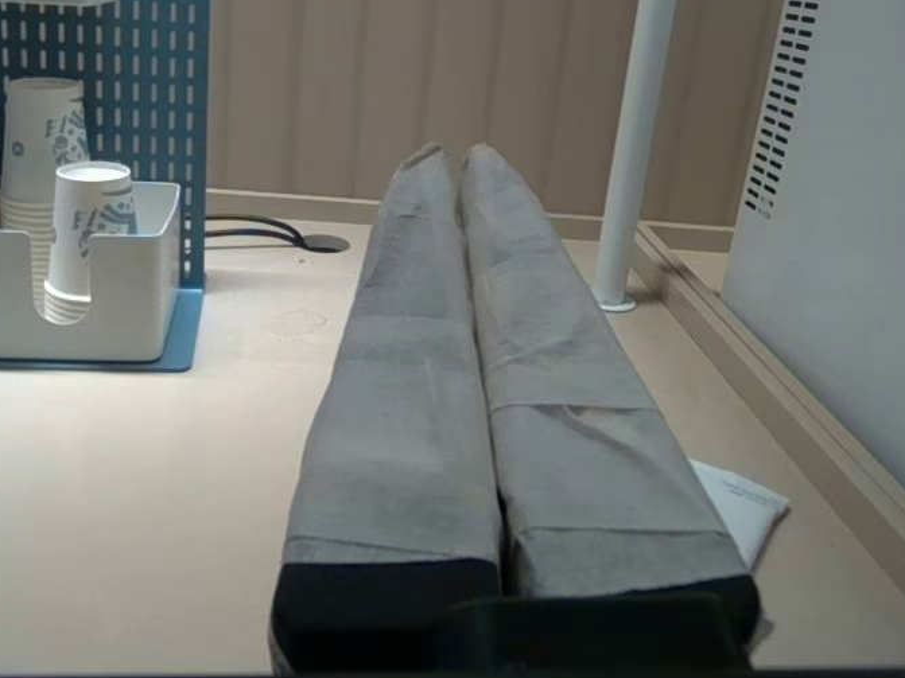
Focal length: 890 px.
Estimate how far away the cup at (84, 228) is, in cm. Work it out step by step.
Real span ≈ 5.6 cm
Endpoints: (54, 226), (136, 232)
Span in pixels = √((136 - 54)² + (232 - 226)²) = 82 px
Depth = focal length · real span / span in pixels = 890 · 5.6 / 82 = 60.8 cm
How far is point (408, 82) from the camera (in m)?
0.994
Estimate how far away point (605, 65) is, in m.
0.992
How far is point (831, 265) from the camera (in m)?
0.650
